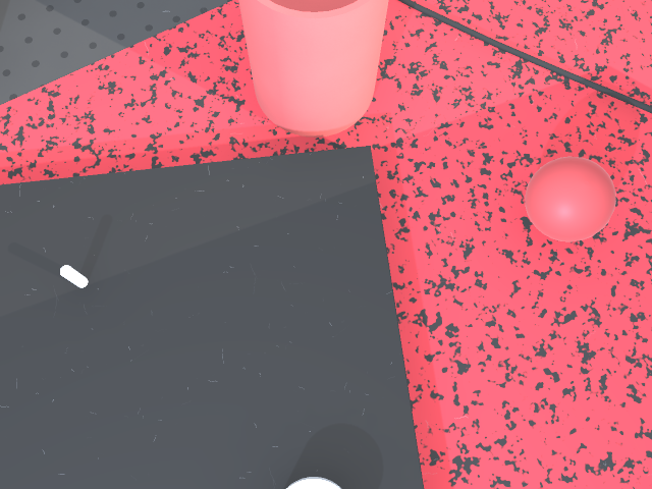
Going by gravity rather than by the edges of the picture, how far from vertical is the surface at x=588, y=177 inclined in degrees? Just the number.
81
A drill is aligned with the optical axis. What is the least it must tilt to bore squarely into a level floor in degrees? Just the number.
17
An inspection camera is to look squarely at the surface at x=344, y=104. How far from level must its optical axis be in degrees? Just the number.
0
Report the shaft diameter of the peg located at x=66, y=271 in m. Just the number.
0.006
